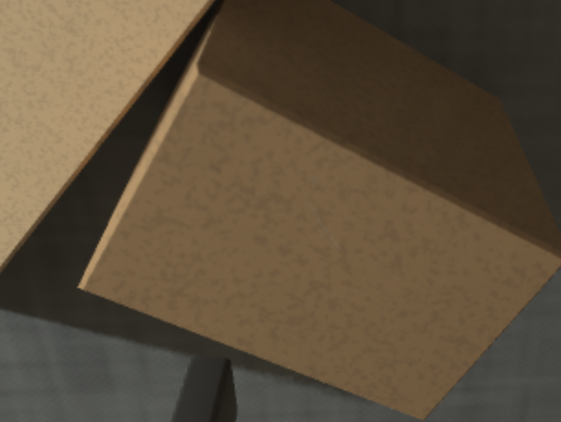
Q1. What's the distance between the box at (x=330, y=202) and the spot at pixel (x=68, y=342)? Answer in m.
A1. It comes to 0.130 meters.

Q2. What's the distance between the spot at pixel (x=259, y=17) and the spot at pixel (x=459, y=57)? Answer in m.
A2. It comes to 0.057 meters.

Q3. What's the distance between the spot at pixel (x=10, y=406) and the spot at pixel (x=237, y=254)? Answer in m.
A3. It comes to 0.144 meters.

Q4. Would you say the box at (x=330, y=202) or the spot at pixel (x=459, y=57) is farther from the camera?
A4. The spot at pixel (x=459, y=57) lies farther out.

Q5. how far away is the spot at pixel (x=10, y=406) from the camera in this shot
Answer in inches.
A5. It's roughly 9.1 inches from the lens.

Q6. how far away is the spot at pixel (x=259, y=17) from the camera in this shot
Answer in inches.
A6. Roughly 5.0 inches.

